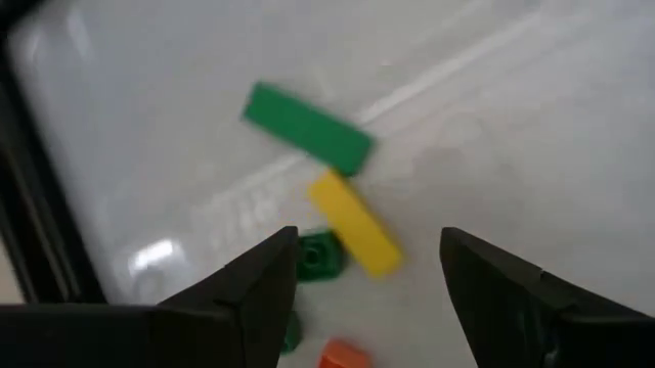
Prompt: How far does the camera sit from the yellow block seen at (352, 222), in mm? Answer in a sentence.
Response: The camera sees the yellow block seen at (352, 222) at a depth of 216 mm.

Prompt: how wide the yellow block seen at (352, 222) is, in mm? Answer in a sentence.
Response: For the yellow block seen at (352, 222), the width is 27 mm.

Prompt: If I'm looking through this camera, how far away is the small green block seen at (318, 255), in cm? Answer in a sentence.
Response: The distance from the camera to the small green block seen at (318, 255) is 21.9 cm.

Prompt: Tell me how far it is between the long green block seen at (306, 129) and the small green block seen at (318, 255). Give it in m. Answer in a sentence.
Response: Taking depth into account, the long green block seen at (306, 129) and the small green block seen at (318, 255) are 0.084 m apart.

